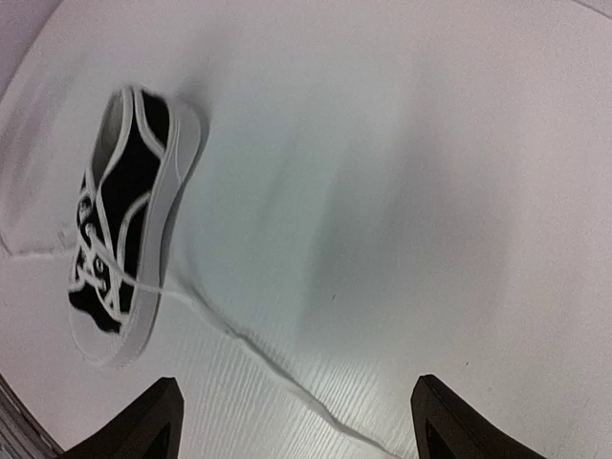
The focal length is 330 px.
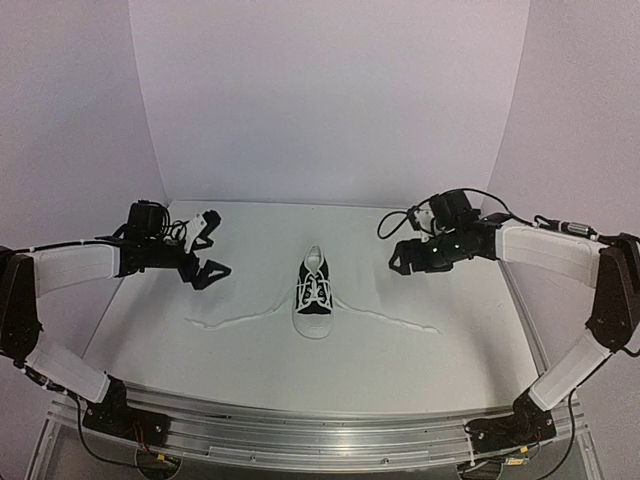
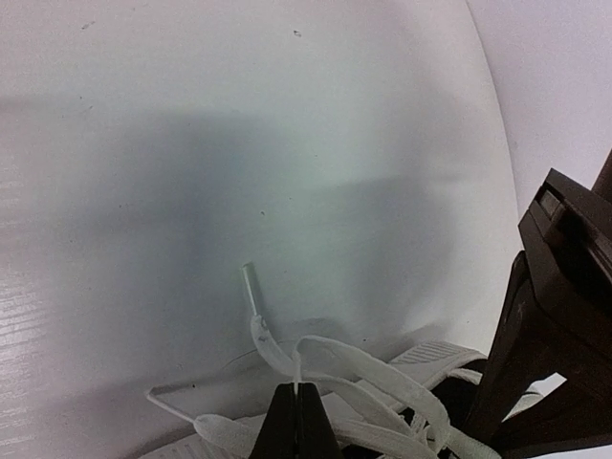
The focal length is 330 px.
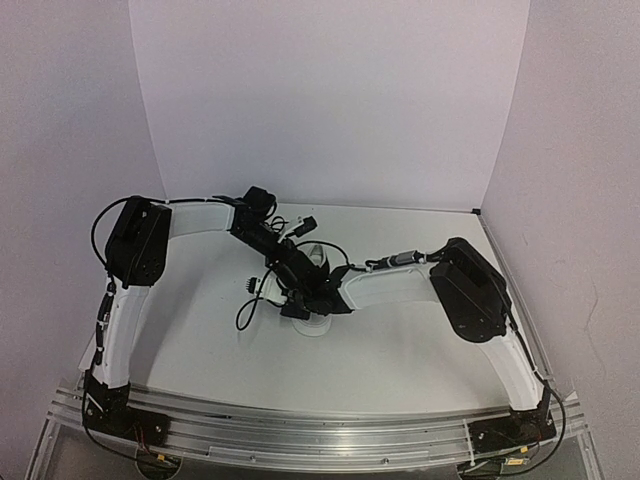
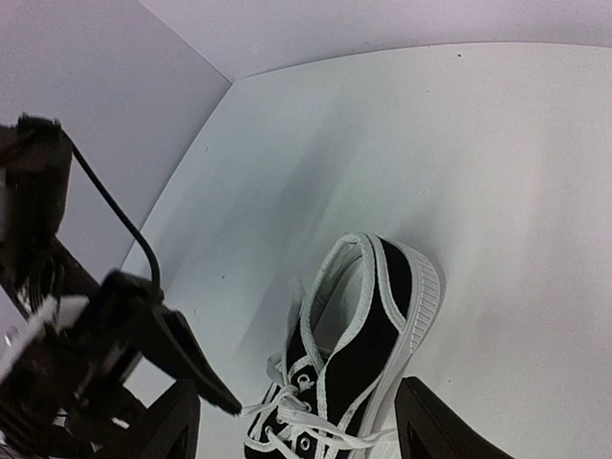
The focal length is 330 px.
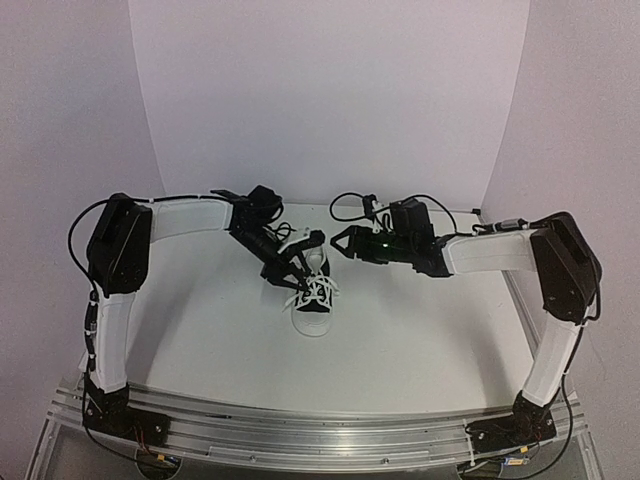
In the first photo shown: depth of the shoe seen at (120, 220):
21.7 centimetres
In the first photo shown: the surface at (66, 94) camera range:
36.7 centimetres
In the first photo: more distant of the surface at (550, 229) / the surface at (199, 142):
the surface at (199, 142)
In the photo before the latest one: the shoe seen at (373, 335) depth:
18.0 centimetres
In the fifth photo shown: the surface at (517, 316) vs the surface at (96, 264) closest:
the surface at (517, 316)
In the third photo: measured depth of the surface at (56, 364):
7.5 centimetres
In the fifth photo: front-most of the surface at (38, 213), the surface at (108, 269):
the surface at (38, 213)
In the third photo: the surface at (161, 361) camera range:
9.7 centimetres
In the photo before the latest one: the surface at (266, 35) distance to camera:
51.0 centimetres
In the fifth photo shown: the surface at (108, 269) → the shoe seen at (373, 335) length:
60.3 centimetres
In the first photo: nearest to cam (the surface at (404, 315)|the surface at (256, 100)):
the surface at (404, 315)
